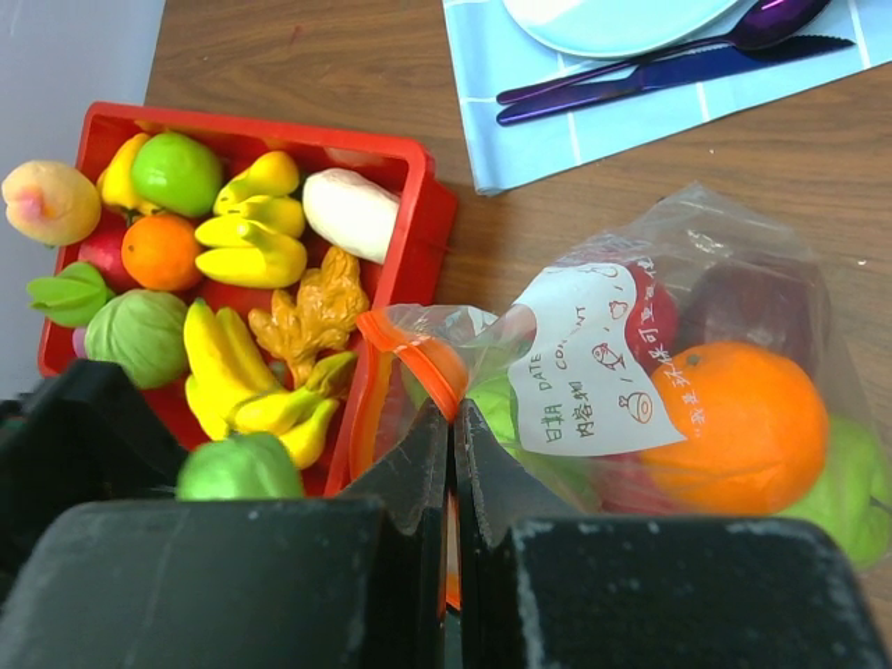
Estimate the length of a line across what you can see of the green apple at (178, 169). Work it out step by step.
True span ≈ 6.9 cm
Edge pixels: (161, 205), (194, 139)
Span in the image = √((194 - 161)² + (205 - 139)²) = 74 px
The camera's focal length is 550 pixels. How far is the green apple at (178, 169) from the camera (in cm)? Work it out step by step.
Distance from the camera = focal length × true span / span in the image = 550 × 6.9 / 74 = 51.3 cm
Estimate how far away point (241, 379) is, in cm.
45.6
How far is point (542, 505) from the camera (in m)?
0.079
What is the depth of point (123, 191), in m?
0.530
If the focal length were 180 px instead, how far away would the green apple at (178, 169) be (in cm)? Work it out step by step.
Distance from the camera = focal length × true span / span in the image = 180 × 6.9 / 74 = 16.8 cm
